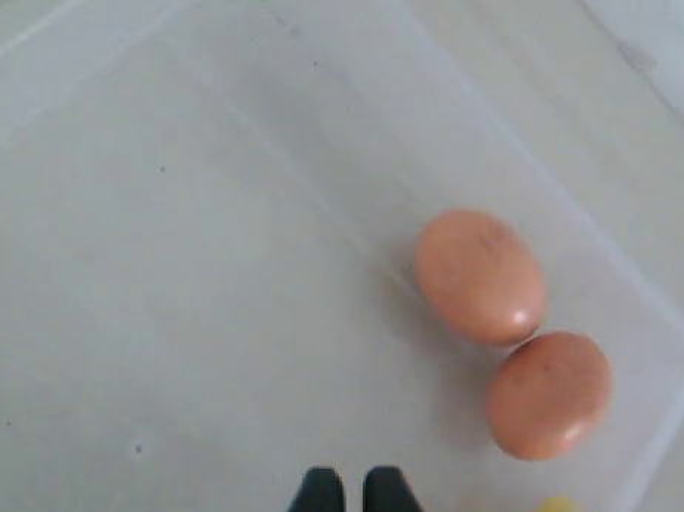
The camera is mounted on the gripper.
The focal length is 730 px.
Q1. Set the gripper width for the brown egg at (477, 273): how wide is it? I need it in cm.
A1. approx. 5.5 centimeters

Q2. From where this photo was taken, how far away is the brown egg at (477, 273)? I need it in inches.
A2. approx. 10.2 inches

